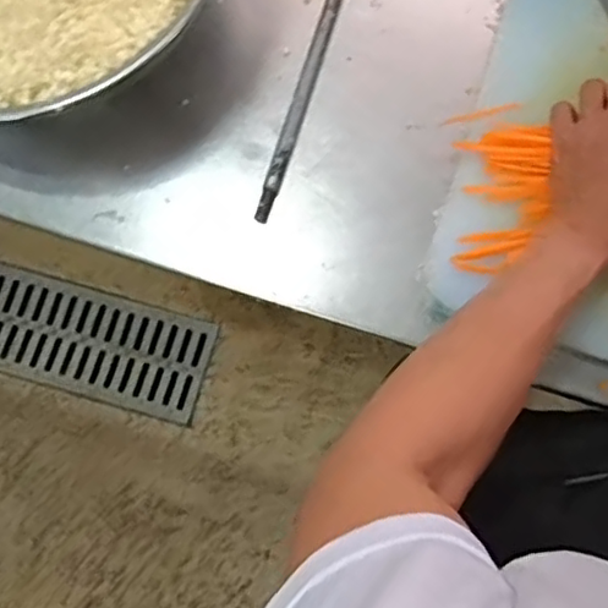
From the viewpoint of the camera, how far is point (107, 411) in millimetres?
1514

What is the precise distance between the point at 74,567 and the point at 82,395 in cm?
31.2

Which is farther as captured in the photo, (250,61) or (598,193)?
(250,61)

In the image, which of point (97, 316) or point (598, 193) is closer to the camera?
point (598, 193)

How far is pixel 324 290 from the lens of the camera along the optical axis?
1.928ft

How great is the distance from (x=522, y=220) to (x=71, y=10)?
1.173 ft

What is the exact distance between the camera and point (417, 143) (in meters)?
0.593

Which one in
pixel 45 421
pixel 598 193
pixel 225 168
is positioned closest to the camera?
pixel 598 193

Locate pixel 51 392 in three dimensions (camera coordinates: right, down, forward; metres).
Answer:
(-0.485, 0.163, 1.537)

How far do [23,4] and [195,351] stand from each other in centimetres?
105.2

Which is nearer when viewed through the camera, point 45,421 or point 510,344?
point 510,344

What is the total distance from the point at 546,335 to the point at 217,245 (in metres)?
0.281

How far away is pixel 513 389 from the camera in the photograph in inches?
16.43

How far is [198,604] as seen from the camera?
1468 mm

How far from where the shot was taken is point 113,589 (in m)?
1.482

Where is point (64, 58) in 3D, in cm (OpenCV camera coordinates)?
(-16.2, -17.0, 50.3)

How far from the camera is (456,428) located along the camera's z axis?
392 millimetres

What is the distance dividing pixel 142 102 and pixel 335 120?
201 mm

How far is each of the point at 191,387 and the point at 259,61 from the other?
37.82 inches

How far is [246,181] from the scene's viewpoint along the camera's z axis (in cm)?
60.8

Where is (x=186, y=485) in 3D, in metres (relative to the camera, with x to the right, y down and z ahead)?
(-0.216, 0.340, 1.494)

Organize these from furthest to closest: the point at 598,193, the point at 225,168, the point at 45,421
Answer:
the point at 45,421 → the point at 225,168 → the point at 598,193

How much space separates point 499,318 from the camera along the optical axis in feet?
1.448
